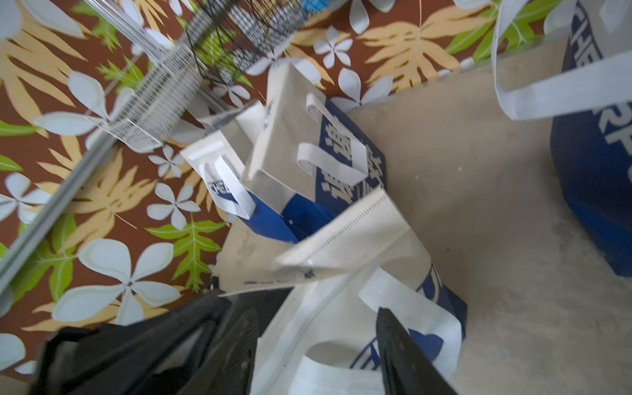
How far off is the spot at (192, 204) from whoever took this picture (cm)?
It's 74.8 centimetres away.
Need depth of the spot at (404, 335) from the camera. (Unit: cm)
I'd say 7.7 centimetres.
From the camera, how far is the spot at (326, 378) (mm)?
The spot at (326, 378) sits about 162 millimetres away.
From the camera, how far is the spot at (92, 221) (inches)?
Approximately 22.0 inches.
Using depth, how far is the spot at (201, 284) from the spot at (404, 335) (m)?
approx 0.830 metres
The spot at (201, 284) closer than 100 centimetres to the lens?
yes
